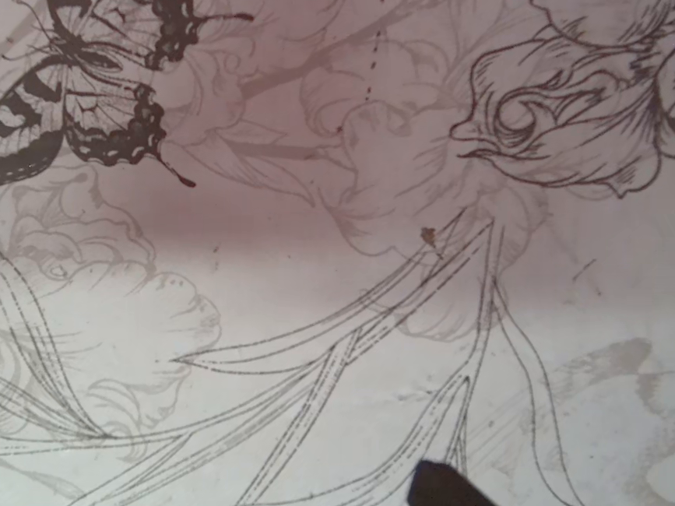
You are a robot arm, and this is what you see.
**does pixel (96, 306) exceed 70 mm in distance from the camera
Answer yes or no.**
yes

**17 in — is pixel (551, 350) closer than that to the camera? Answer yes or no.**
yes

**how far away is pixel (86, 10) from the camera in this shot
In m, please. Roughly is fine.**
about 0.13 m

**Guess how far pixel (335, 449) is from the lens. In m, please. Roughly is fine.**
about 0.16 m

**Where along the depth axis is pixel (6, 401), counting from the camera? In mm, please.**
about 138 mm

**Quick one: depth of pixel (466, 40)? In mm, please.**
about 153 mm

